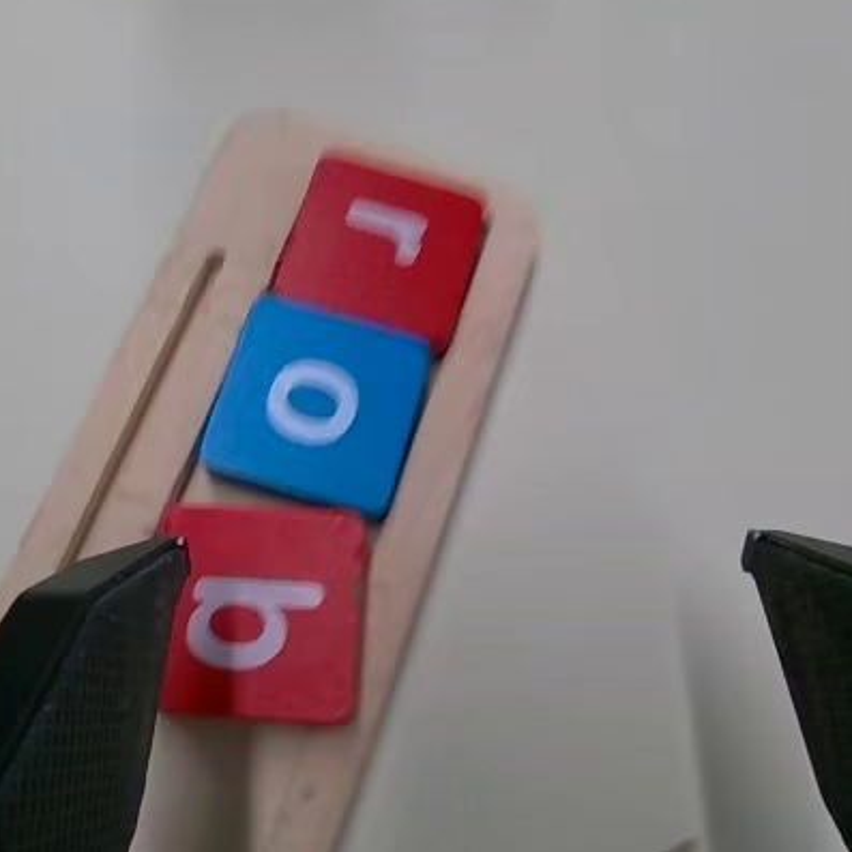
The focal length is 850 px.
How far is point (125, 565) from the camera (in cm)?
8.8
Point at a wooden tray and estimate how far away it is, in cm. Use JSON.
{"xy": [245, 801], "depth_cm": 11.9}
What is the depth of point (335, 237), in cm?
14.8
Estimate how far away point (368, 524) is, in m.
0.133
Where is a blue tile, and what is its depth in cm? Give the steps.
Location: (320, 398)
Edge pixels: (225, 378), (410, 433)
Size in pixels = sqrt((410 - 225)^2 + (433 - 378)^2) = 193 px
True size: about 3.1 cm
Distance from the camera = focal length * true size / size in pixels = 850 * 3.1 / 193 = 13.7 cm
